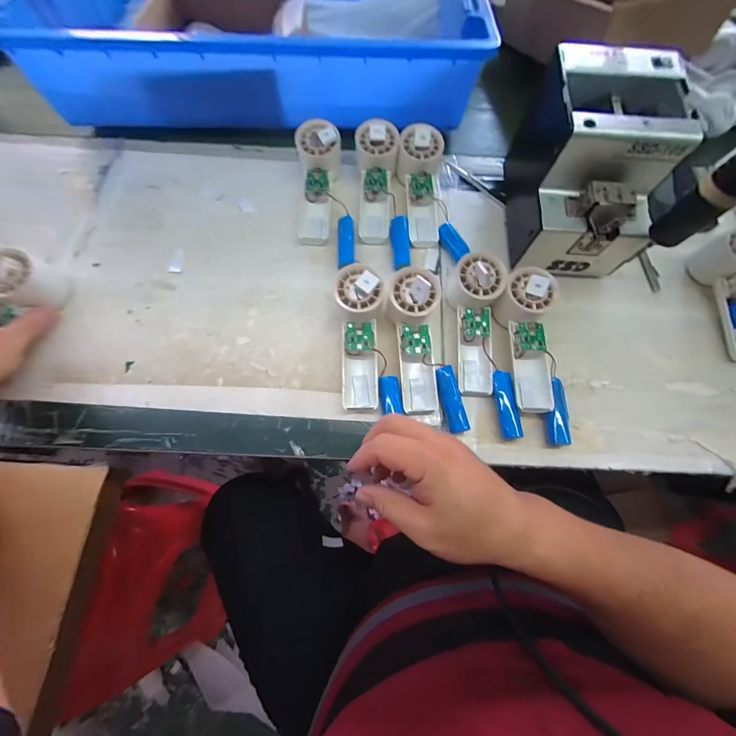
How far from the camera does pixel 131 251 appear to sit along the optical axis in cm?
42.0

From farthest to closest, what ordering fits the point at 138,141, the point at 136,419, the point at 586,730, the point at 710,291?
1. the point at 138,141
2. the point at 710,291
3. the point at 136,419
4. the point at 586,730

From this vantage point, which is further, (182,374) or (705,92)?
(705,92)

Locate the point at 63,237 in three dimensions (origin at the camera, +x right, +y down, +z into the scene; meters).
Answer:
(-0.393, -0.168, 0.417)

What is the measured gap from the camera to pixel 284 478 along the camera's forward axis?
490 mm

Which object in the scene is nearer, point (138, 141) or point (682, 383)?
point (682, 383)

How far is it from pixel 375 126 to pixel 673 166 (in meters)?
0.331

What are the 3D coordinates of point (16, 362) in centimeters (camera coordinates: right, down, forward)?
(-37.2, -0.6, 34.1)

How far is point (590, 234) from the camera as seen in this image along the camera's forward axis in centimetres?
34.9

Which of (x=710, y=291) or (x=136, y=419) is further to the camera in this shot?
(x=710, y=291)

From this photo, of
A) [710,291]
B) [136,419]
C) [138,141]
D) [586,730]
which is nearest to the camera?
[586,730]

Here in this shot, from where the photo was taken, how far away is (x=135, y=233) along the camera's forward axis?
428 millimetres

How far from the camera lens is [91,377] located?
0.363m

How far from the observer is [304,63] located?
0.403 meters

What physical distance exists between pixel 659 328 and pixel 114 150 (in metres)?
0.780

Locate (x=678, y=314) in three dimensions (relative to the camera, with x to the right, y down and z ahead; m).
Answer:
(0.382, -0.065, 0.397)

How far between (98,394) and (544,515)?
0.451 m

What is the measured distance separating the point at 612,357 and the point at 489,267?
0.593 ft

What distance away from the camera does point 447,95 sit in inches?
17.21

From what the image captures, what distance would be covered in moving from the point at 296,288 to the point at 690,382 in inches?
18.71

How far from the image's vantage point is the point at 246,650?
41.5 cm

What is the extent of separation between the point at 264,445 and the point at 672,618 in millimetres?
348

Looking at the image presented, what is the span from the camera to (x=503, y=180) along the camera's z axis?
0.460 metres
